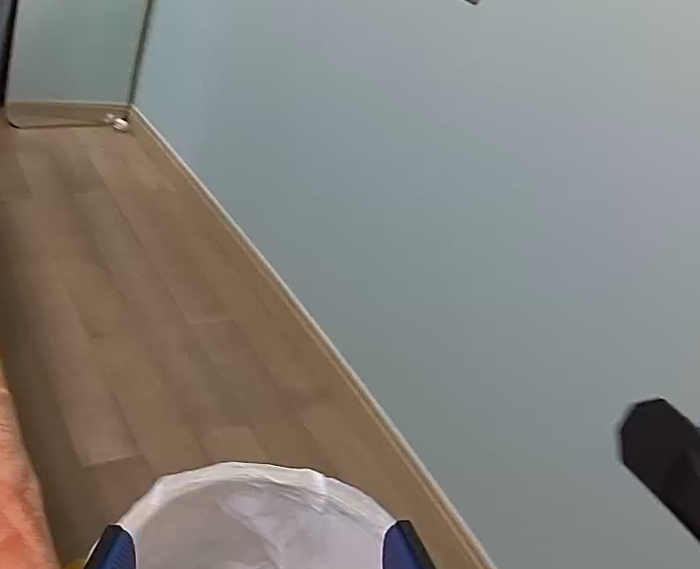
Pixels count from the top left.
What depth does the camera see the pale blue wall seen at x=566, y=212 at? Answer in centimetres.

approx. 83.4 centimetres

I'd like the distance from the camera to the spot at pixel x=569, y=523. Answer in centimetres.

approx. 84.2 centimetres

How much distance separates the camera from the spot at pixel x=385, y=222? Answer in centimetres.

approx. 110.5 centimetres

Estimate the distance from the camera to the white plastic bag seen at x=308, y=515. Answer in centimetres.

approx. 38.3 centimetres

